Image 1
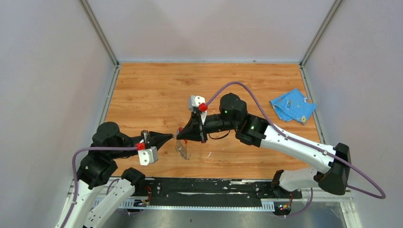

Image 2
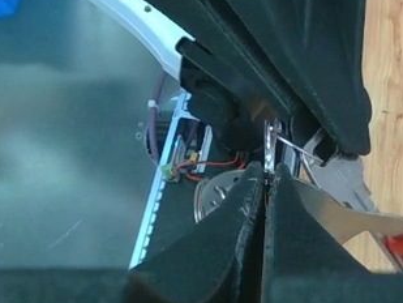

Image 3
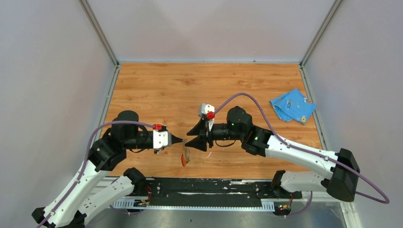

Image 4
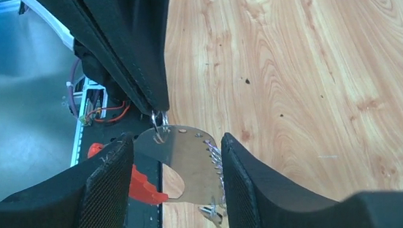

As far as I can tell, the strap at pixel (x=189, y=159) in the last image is 7 inches from the camera.
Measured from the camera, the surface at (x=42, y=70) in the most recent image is 21 inches away.
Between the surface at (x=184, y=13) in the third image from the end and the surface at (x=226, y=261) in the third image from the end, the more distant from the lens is the surface at (x=184, y=13) in the third image from the end.
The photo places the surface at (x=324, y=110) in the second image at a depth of 6 inches.
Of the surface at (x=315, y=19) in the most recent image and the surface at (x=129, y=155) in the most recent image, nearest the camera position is the surface at (x=129, y=155) in the most recent image.
